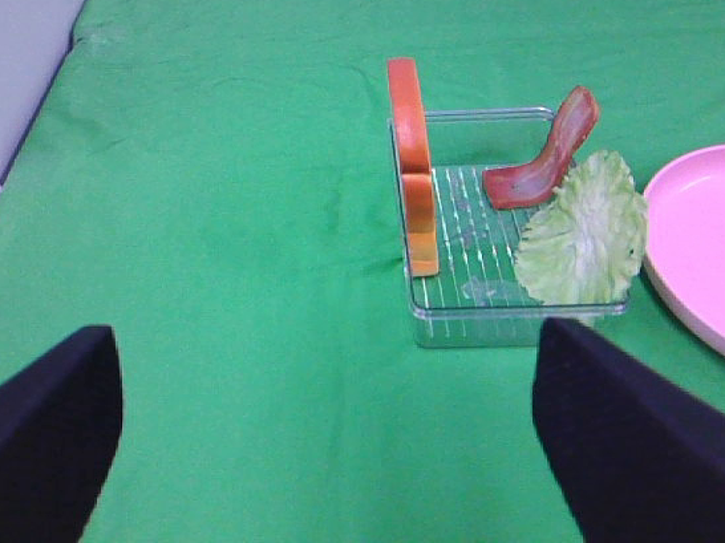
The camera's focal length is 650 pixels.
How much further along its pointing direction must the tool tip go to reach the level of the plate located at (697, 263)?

Looks like 31.6 centimetres.

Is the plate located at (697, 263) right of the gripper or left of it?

Should be right.

